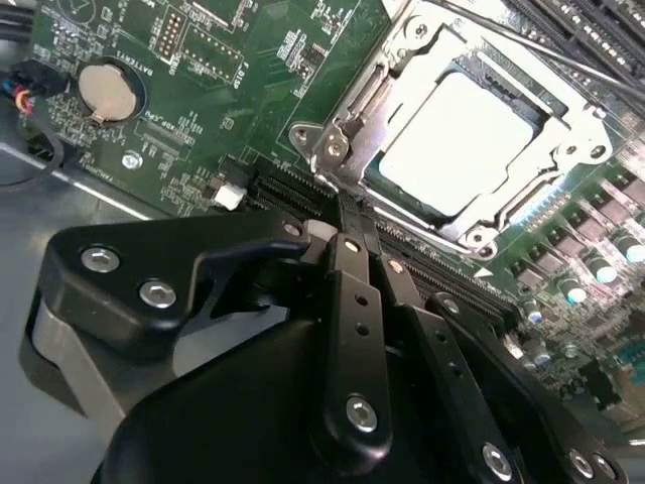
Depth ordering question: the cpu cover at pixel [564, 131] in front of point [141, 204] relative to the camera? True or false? True
